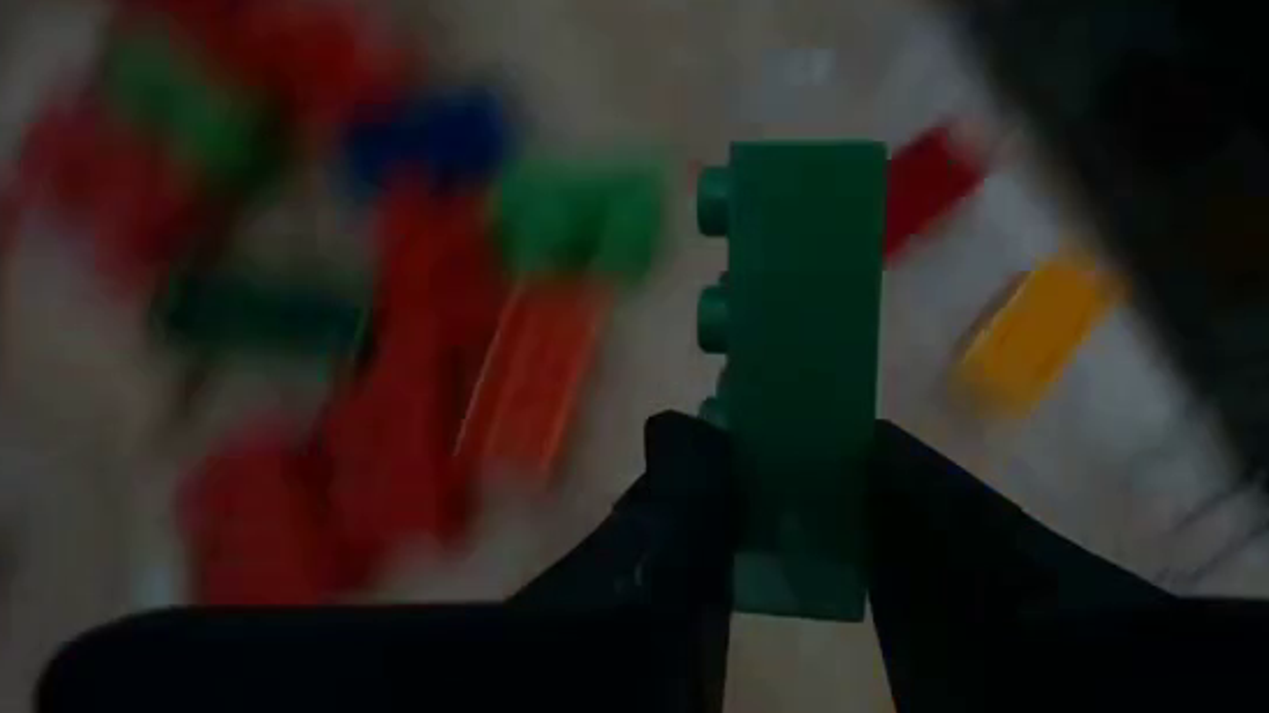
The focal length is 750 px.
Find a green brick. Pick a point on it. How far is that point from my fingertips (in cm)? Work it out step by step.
Where the fingertips would meet: at (798, 448), depth ≈ 10.9 cm
Green brick: at (795, 200), depth ≈ 9.1 cm
Forward = object depth - fingertip depth = 9.1 - 10.9 = -1.8 cm
Right of the fingertips ≈ -0.2 cm
Down from the fingertips ≈ -3.3 cm
Distance = √(forward² + right² + down²) = √((-1.8)² + (-0.2)² + (-3.3)²) = 3.8 cm
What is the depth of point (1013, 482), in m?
0.294
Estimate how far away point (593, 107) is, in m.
0.328
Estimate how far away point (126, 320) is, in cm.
26.3
